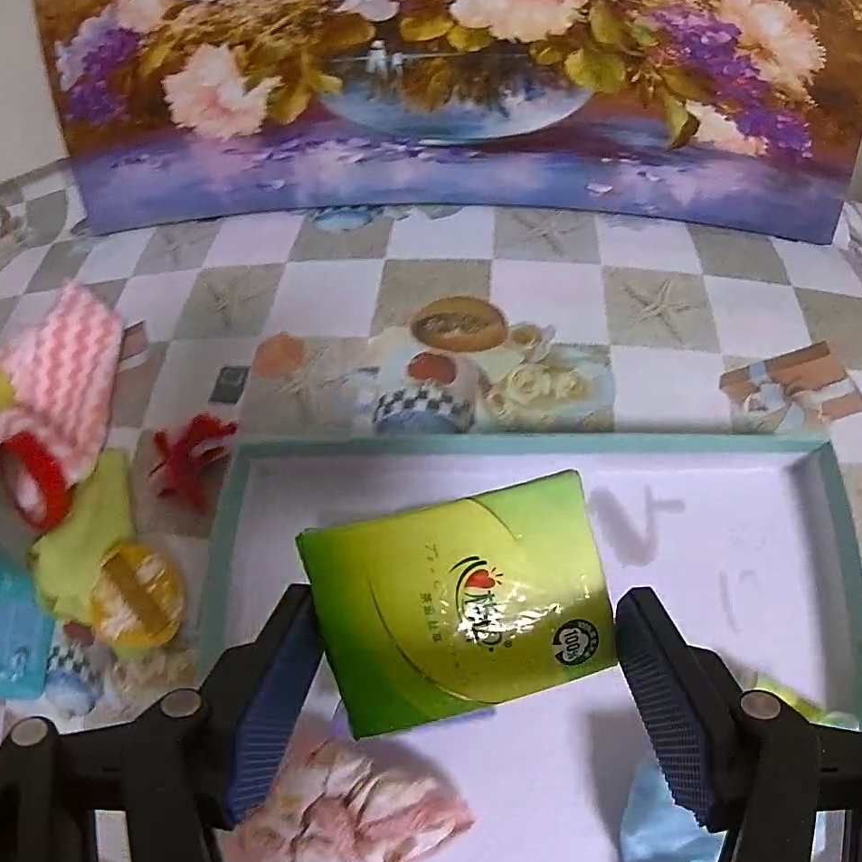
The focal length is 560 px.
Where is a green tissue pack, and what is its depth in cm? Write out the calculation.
Location: (459, 601)
Endpoints: (322, 639), (602, 568)
Apparent span = sqrt((602 - 322)**2 + (639 - 568)**2) = 289 px
Physical span ~ 6.0 cm
Depth = focal length * physical span / apparent span = 560 * 6.0 / 289 = 11.6 cm
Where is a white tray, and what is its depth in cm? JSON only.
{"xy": [843, 533], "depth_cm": 22.1}
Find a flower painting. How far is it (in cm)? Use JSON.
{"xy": [455, 18], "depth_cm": 25.6}
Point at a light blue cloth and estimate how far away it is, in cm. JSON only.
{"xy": [662, 850], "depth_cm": 16.5}
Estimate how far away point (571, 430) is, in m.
0.274
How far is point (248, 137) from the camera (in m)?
0.316
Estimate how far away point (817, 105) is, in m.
0.257
